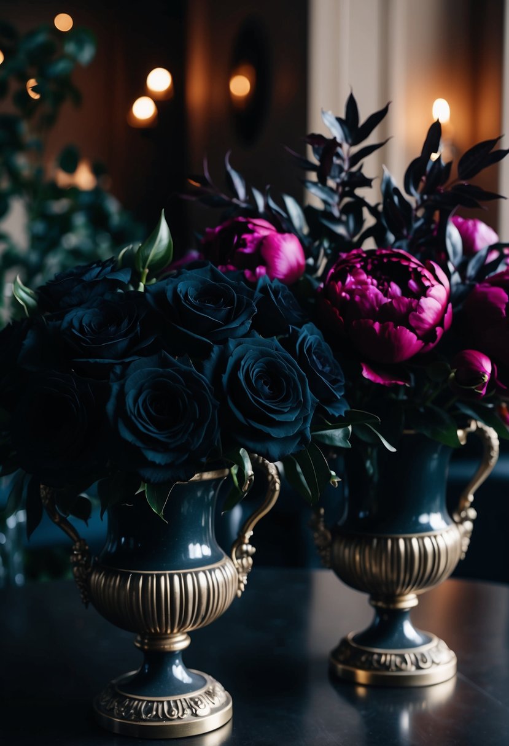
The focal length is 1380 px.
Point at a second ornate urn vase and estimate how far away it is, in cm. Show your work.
Pixel: (164, 601)
Endpoints: (151, 735), (177, 485)
Apparent span = √((177 − 151)² + (735 − 485)²) = 251 px
Real span ≈ 20.8 cm
Depth = focal length × real span / apparent span = 1380 × 20.8 / 251 = 114.4 cm
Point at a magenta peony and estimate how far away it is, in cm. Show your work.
Pixel: (386, 303)
Endpoints: (320, 287), (450, 320)
Apparent span = √((450 − 320)² + (320 − 287)²) = 134 px
Real span ≈ 11.3 cm
Depth = focal length × real span / apparent span = 1380 × 11.3 / 134 = 116.4 cm
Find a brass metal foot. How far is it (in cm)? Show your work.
Pixel: (163, 711)
Endpoints: (94, 712), (231, 710)
Apparent span = √((231 − 94)² + (712 − 710)²) = 137 px
Real span ≈ 11.2 cm
Depth = focal length × real span / apparent span = 1380 × 11.2 / 137 = 112.8 cm
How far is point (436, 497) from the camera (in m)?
1.286
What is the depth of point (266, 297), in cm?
111.8
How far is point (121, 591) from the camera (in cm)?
112.8
